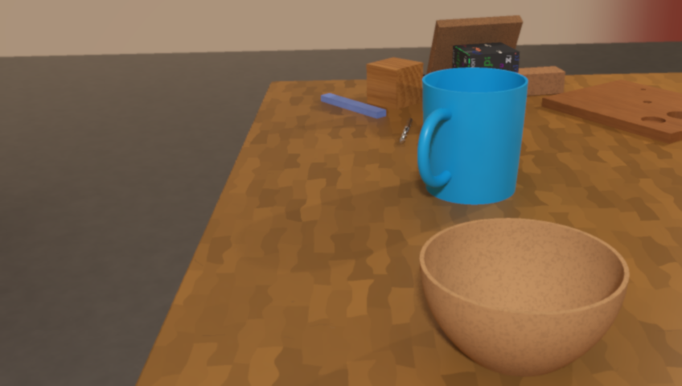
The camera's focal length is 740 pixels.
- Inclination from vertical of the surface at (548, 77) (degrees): 1 degree
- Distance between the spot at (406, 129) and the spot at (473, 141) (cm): 22.2 cm
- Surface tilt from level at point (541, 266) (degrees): 67 degrees
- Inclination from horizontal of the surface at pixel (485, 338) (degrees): 74 degrees
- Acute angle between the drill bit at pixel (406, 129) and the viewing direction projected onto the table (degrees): 12 degrees
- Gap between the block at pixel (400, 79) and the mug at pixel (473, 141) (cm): 22.3 cm
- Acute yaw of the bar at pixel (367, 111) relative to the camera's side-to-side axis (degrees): 51 degrees
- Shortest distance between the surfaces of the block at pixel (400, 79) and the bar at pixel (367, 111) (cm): 2.3 cm
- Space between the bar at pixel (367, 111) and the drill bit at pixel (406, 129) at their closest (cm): 3.8 cm
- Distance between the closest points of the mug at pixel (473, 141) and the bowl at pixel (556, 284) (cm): 13.3 cm
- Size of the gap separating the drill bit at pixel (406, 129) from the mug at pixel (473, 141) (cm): 9.6 cm
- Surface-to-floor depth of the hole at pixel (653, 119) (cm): 0.4 cm
